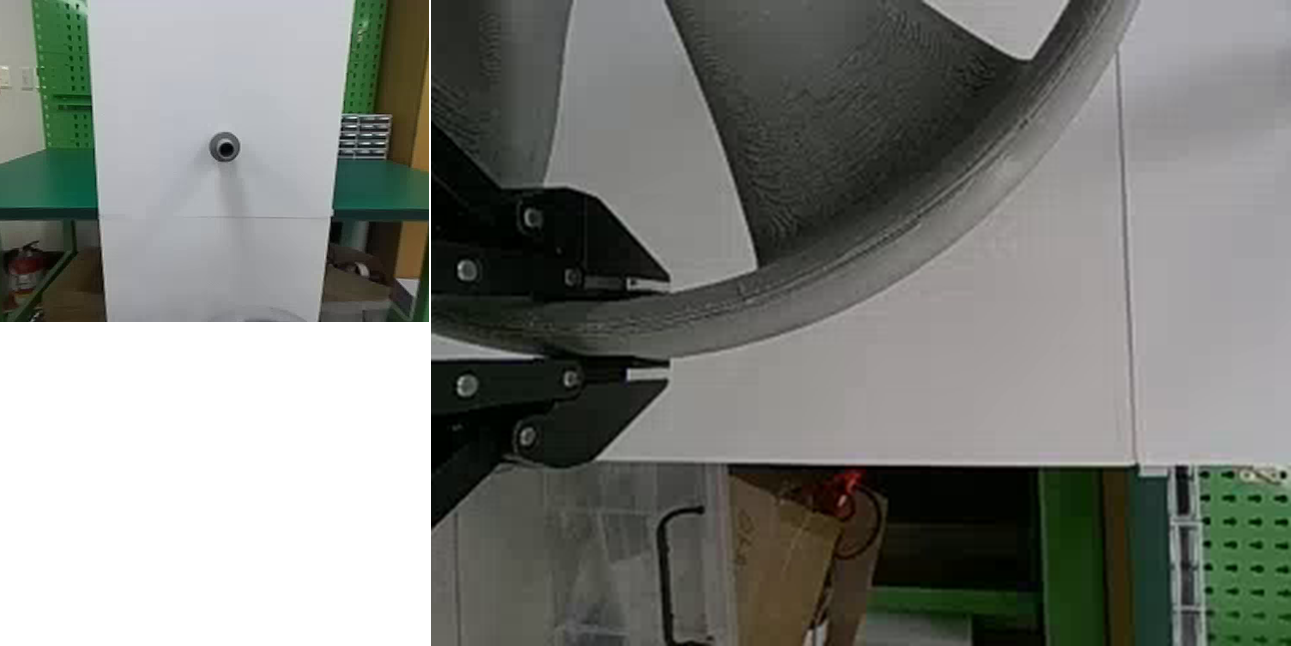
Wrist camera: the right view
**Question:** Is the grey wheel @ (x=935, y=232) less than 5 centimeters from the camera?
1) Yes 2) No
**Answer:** 2) No

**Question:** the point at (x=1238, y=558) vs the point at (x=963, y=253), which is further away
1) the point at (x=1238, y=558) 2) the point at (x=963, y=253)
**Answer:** 1) the point at (x=1238, y=558)

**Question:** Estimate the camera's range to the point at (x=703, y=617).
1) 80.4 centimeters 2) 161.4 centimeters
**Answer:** 1) 80.4 centimeters

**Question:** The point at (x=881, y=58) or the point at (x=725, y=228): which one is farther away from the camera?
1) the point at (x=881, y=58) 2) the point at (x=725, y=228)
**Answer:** 2) the point at (x=725, y=228)

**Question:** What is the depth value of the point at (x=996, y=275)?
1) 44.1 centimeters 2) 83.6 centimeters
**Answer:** 1) 44.1 centimeters

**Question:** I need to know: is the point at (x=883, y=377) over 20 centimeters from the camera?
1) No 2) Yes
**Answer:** 2) Yes

